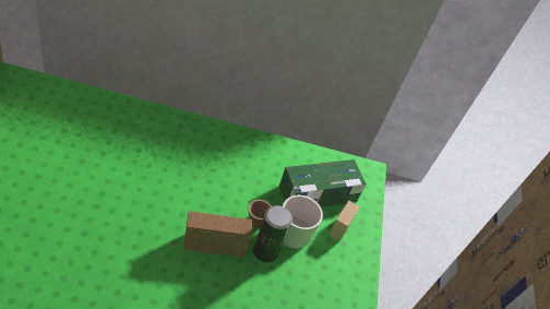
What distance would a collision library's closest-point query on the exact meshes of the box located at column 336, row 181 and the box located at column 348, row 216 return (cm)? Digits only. 3.0
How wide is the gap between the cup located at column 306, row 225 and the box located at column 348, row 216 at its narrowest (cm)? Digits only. 3.4
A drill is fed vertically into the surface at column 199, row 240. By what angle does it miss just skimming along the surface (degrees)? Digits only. 0
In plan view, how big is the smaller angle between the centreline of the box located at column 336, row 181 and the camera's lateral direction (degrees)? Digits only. 17
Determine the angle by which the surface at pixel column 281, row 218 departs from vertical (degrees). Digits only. 90
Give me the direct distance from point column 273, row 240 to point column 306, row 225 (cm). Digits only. 15.8
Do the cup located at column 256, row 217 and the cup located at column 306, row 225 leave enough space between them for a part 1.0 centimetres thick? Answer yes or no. Yes.
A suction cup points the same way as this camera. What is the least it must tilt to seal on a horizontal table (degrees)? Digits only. 43
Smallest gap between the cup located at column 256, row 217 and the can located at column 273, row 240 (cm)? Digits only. 2.7
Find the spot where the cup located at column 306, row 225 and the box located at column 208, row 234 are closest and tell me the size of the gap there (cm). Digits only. 6.8
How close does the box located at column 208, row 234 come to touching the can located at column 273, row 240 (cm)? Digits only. 1.7
